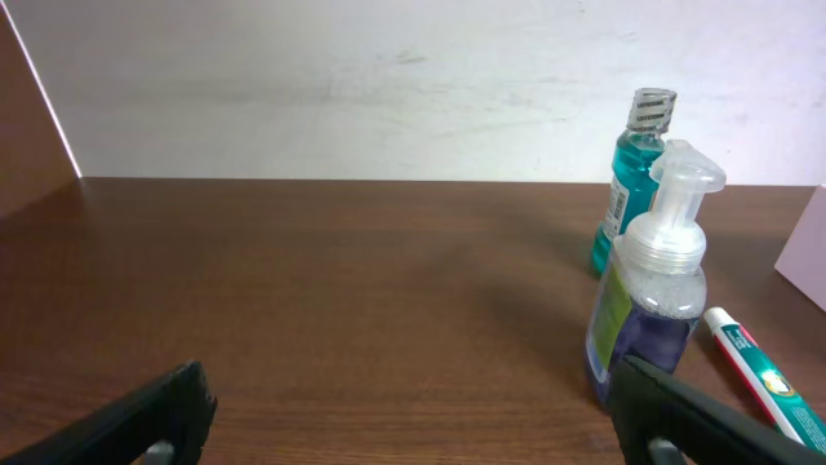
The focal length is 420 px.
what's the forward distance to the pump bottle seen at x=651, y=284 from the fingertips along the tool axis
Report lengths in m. 0.128 m
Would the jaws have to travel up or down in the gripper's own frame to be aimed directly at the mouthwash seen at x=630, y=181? down
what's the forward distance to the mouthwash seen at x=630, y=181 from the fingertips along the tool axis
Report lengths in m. 0.273 m
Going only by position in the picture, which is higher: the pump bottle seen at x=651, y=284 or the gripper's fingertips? the pump bottle seen at x=651, y=284
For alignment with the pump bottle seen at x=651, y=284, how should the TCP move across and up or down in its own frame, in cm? right by 13.4 cm, down by 5.7 cm
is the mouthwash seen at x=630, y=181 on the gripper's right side yes
